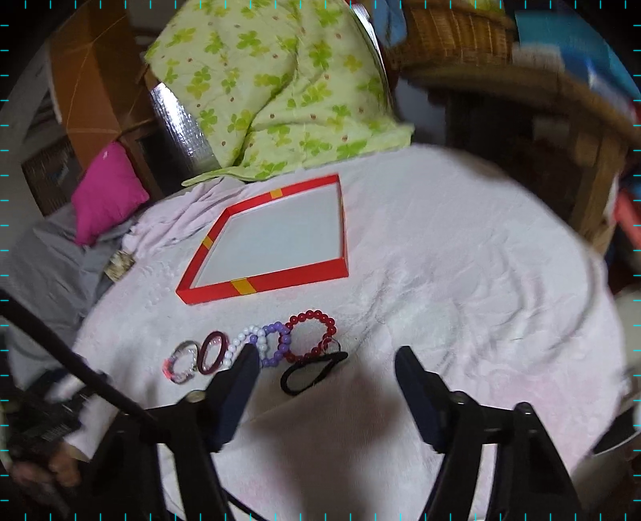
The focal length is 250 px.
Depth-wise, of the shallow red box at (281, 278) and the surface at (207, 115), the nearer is the shallow red box at (281, 278).
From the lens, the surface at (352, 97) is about 27.5 inches away.
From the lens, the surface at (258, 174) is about 28.3 inches away.
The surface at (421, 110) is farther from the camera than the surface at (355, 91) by 4.6 inches.
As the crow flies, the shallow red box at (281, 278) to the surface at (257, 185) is 19.5 inches.
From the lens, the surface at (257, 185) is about 26.5 inches away.
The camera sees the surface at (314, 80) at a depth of 27.4 inches.
